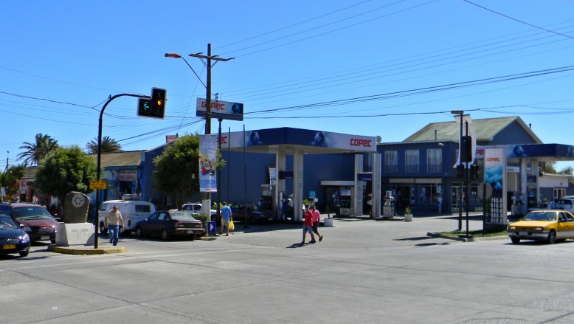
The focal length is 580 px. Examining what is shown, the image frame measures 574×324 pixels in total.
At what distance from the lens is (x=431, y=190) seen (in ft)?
181

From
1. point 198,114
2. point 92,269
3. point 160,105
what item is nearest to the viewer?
point 92,269

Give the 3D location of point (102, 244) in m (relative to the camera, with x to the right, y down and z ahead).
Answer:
(-7.57, 3.39, 24.37)

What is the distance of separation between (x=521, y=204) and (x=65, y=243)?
111ft

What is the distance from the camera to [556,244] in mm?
23958

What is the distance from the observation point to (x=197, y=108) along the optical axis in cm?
3072

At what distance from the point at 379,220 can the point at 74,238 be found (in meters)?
25.9

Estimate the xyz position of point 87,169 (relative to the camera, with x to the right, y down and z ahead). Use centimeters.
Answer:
(-1501, 55, 4468)

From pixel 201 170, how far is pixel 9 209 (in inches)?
336

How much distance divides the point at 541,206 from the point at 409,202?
12821 mm

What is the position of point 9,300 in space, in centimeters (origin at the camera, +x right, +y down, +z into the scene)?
(-546, 273, 1178)

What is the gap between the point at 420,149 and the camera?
5559cm

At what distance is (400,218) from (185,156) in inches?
728

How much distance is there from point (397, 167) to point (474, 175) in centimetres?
2908

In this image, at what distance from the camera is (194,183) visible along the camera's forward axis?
37.7 m

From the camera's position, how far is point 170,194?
39.4m

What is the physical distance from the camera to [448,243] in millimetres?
25434

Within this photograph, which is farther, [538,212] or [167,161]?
[167,161]

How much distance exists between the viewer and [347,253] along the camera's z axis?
69.5 ft

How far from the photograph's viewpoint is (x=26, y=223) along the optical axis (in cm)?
2483

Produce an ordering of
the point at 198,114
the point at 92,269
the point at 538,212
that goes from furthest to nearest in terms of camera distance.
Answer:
1. the point at 198,114
2. the point at 538,212
3. the point at 92,269

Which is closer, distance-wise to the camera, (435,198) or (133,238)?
(133,238)

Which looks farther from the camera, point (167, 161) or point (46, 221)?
point (167, 161)
